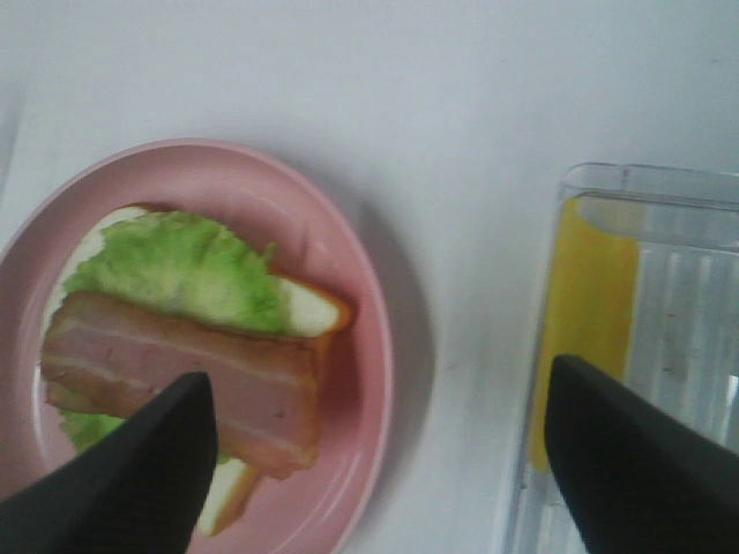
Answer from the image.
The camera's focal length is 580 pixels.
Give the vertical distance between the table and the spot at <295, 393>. The spot at <295, 393> is 3.6 cm above the table.
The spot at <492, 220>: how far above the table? Measured up from the table, the spot at <492, 220> is at 0.0 cm.
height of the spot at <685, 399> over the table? The spot at <685, 399> is 0.0 cm above the table.
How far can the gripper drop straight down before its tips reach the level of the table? The fingertips are 13.1 cm off the table.
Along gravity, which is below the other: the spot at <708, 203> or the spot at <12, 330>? The one that's lower is the spot at <12, 330>.
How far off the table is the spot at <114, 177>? Relative to the table, the height of the spot at <114, 177> is 2.5 cm.
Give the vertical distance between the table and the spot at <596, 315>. Measured up from the table, the spot at <596, 315> is at 1.9 cm.
